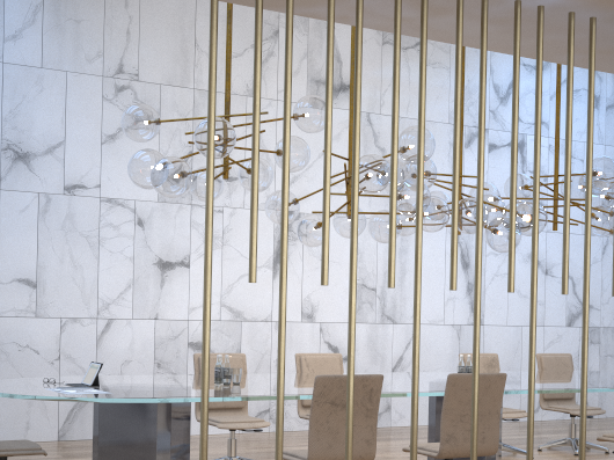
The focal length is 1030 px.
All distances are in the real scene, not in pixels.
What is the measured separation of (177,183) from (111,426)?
1.71 m

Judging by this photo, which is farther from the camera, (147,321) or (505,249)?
(147,321)

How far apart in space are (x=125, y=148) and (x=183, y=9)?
1.66m

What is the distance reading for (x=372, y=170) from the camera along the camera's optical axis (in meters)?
7.31

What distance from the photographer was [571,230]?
1374 centimetres

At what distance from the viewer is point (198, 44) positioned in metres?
11.4

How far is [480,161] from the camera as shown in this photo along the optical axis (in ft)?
11.2

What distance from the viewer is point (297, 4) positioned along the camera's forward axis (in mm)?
3810

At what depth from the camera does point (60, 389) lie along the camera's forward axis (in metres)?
6.59

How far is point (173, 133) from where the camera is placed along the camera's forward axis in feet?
36.6

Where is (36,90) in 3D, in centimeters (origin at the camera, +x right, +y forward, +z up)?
(-270, 1051, 138)

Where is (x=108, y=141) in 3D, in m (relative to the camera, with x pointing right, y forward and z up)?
(-2.05, 10.82, 0.90)

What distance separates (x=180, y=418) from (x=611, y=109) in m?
9.20

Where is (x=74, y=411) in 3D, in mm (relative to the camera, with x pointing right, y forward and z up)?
(-2374, 10472, -1861)

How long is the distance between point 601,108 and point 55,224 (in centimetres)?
766

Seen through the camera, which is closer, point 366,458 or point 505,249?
point 366,458

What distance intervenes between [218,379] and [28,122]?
4.27m

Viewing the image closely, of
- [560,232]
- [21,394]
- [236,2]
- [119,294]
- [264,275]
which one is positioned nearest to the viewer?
[236,2]

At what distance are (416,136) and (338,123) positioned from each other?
4.63 meters

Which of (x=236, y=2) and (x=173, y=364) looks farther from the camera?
(x=173, y=364)

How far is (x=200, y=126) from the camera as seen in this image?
6.88 meters

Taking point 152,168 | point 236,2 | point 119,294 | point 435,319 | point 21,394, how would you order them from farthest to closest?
point 435,319, point 119,294, point 152,168, point 21,394, point 236,2

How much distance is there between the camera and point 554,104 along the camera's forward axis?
1370 centimetres
